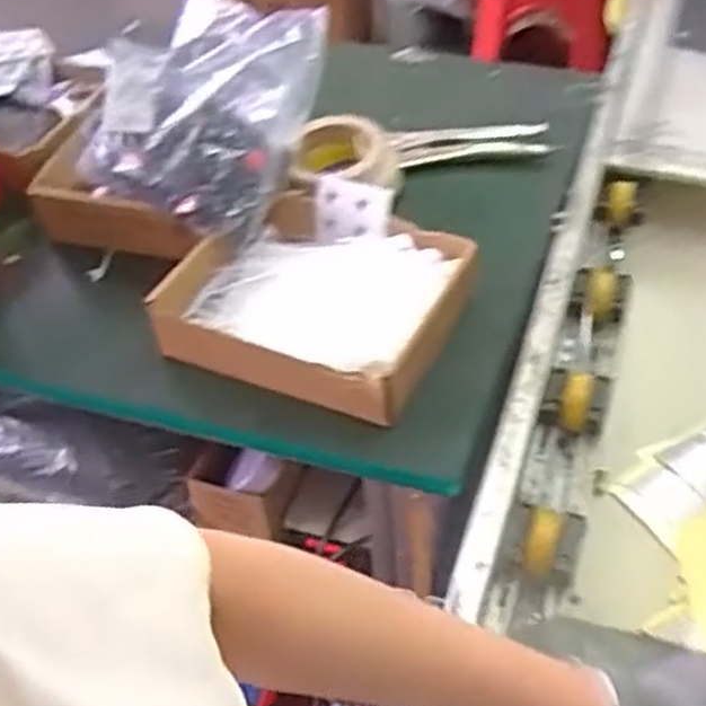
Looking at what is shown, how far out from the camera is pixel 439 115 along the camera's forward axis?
102.2 centimetres

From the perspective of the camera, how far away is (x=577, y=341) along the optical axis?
0.790 meters

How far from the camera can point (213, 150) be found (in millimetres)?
758

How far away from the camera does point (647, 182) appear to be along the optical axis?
930 millimetres

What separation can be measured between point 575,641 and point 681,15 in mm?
920

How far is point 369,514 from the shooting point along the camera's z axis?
877 millimetres

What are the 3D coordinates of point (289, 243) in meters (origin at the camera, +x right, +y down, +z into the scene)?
(-0.056, -0.097, 0.803)

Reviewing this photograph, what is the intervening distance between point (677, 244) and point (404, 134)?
1.047 ft

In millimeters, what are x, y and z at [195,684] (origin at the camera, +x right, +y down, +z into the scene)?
(-56, 120, 309)

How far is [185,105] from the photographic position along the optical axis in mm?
814

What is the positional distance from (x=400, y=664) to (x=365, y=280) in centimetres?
40.3

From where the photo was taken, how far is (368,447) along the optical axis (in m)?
0.643

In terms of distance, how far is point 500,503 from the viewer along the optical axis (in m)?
0.605

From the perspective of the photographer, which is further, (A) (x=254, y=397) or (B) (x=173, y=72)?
(B) (x=173, y=72)

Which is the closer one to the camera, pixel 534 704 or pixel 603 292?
pixel 534 704

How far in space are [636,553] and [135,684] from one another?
512 mm

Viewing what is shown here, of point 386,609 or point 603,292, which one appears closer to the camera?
point 386,609

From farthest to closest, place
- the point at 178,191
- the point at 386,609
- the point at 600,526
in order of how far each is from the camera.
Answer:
1. the point at 178,191
2. the point at 600,526
3. the point at 386,609

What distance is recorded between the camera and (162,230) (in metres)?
0.800

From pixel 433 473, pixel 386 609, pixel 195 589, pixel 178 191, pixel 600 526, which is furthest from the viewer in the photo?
pixel 178 191

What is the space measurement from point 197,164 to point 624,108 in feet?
1.733

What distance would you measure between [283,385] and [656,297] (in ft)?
1.613

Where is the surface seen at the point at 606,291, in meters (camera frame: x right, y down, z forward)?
(0.238, -0.055, 0.806)
